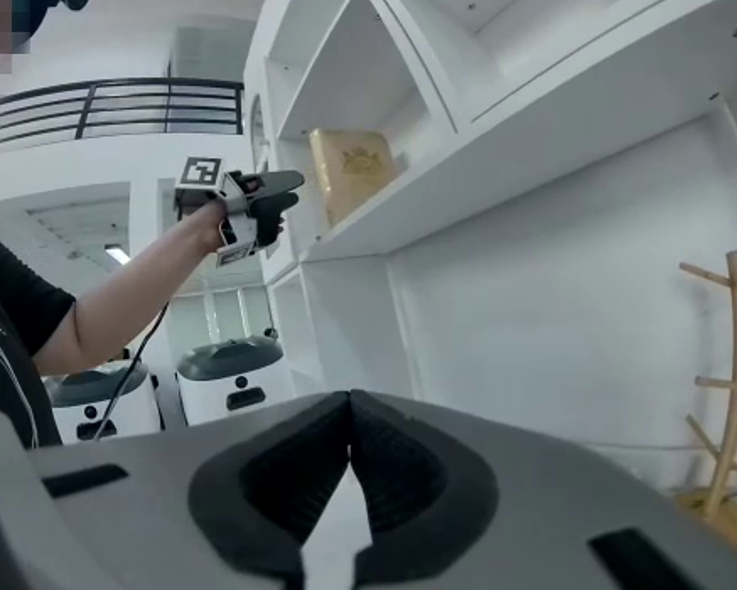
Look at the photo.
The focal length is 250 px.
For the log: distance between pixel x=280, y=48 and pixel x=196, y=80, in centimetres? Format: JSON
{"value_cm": 243.9}
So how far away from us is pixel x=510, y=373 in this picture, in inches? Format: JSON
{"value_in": 16.7}
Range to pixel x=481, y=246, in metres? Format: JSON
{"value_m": 0.431}
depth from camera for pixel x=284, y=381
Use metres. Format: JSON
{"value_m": 1.079}
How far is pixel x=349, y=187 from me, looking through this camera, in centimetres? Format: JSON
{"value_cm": 43.1}
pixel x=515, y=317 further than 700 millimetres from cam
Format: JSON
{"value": false}
